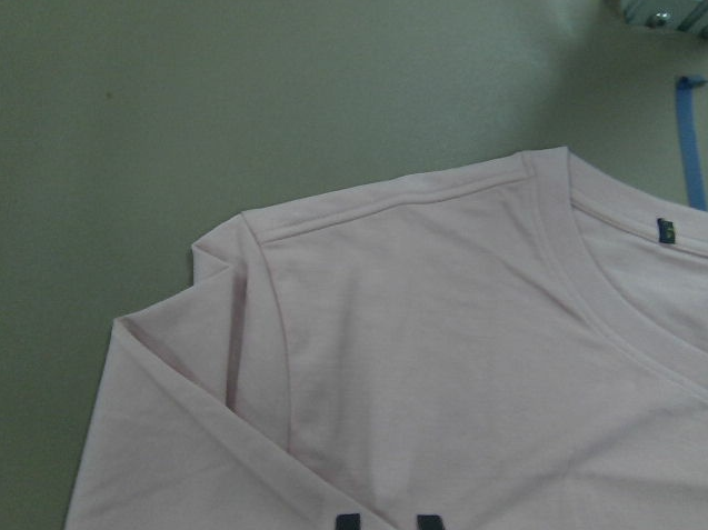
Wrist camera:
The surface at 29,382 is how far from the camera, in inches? The surface at 29,382 sits about 7.2 inches away.
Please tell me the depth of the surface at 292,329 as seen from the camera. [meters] Its depth is about 0.204 meters.
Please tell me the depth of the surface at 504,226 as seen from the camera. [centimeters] It's 23.3 centimeters away.
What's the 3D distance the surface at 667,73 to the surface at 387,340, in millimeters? About 216 millimeters, straight-line.
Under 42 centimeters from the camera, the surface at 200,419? yes
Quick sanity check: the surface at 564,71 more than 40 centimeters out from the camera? no
